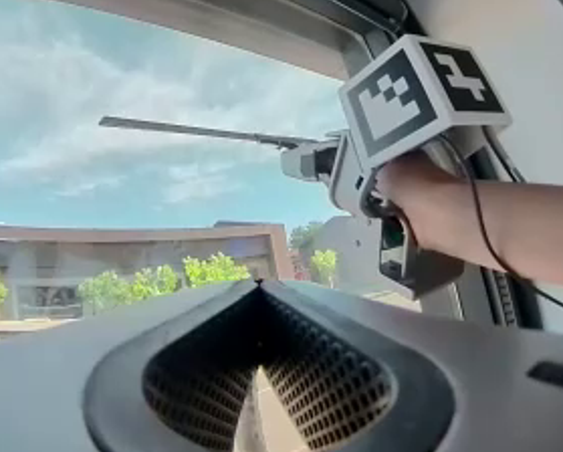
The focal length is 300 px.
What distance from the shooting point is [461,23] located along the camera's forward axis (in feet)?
1.515

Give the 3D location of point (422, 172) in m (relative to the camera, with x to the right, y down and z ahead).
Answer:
(0.093, -0.031, 0.190)

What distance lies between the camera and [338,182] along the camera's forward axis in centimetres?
21.6

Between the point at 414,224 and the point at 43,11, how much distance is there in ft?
1.720

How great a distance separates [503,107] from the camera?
15.9 cm

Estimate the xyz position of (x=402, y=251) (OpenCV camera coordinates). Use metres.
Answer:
(0.086, 0.020, 0.218)

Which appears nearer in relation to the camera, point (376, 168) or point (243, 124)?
point (376, 168)

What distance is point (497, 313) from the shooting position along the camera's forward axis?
1.534 feet

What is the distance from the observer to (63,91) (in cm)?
33.6

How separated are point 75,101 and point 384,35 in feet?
1.961

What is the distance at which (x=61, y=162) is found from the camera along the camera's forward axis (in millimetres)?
353

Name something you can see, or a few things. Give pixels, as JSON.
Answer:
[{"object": "squeegee", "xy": [204, 134]}]

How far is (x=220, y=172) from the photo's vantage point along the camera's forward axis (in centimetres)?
47.1

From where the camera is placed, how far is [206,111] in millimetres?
454

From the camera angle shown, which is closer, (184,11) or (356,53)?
(184,11)

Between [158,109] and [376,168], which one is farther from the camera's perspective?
[158,109]

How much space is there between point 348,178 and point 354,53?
548 millimetres

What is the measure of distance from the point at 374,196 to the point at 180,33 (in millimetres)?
423
